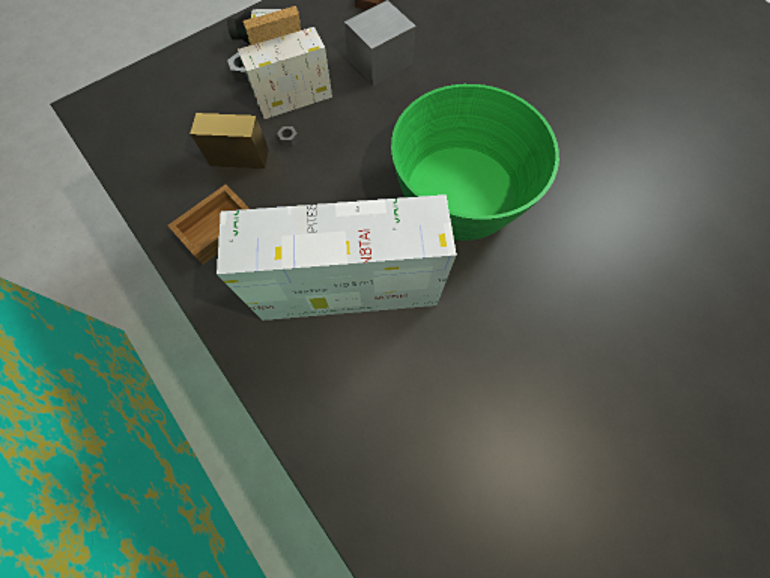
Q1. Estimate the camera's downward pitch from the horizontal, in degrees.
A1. 69°

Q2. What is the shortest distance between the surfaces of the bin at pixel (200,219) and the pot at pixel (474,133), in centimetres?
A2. 19.4 cm

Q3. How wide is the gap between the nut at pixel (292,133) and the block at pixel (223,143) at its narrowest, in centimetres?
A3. 2.1 cm

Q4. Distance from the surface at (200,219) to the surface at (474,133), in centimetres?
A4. 39.9 cm

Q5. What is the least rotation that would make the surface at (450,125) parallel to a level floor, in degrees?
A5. 75°

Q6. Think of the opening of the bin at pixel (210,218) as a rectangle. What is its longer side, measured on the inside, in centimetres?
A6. 7.7 cm

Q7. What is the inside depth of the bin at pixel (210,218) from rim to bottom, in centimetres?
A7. 2.0 cm

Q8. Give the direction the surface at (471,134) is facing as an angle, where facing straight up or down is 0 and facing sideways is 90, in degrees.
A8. 74°

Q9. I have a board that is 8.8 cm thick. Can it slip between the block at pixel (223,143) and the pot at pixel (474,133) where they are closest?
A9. Yes

